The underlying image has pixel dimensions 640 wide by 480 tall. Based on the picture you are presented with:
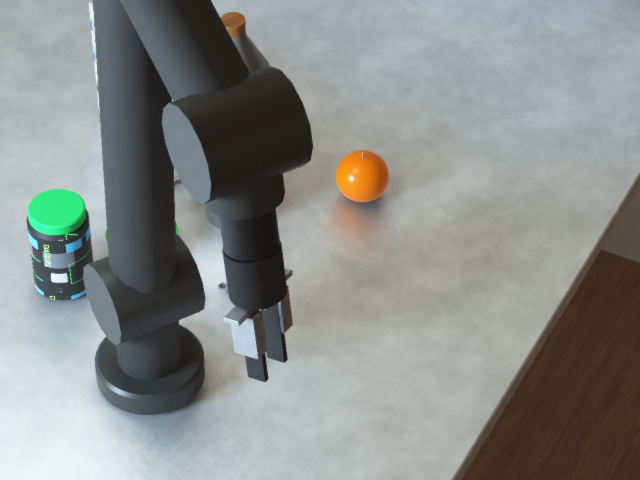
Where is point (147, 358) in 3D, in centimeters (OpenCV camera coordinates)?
(-20.0, 13.7, 242.2)

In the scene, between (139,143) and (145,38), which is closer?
(145,38)

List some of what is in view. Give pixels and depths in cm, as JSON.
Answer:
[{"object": "jar", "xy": [59, 243], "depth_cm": 251.2}]

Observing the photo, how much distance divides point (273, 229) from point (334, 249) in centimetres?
66.2

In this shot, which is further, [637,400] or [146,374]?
[637,400]

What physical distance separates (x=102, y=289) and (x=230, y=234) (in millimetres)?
399

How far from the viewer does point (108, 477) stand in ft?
7.840

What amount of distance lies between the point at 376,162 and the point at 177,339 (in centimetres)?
40.4

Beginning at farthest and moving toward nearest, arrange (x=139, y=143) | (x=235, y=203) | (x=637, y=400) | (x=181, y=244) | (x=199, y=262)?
(x=637, y=400) → (x=199, y=262) → (x=181, y=244) → (x=139, y=143) → (x=235, y=203)

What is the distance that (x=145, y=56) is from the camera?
2086 mm

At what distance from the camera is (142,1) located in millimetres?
1960

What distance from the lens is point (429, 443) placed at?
7.965 feet

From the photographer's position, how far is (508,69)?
2.911 meters

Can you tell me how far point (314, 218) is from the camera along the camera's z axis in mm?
2696

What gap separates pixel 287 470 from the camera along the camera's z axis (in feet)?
7.868

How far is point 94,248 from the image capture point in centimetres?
265.5

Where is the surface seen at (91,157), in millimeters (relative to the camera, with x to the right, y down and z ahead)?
(-303, -110, 2777)

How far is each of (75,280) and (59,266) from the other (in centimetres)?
3.4
